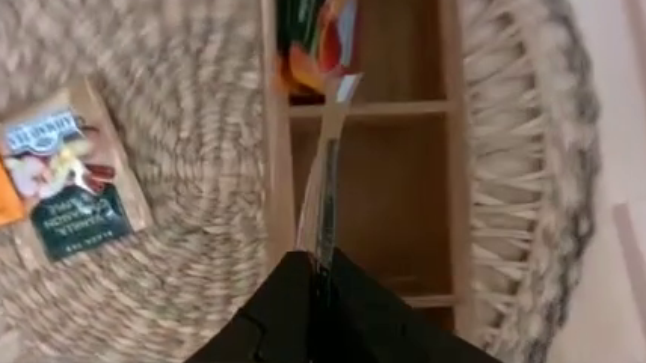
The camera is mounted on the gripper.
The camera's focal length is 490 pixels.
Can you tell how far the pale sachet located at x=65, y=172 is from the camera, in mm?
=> It's roughly 217mm from the lens.
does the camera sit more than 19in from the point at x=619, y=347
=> no
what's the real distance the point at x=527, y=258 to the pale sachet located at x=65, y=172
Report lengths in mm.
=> About 231mm.
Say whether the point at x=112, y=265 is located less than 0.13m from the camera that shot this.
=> no
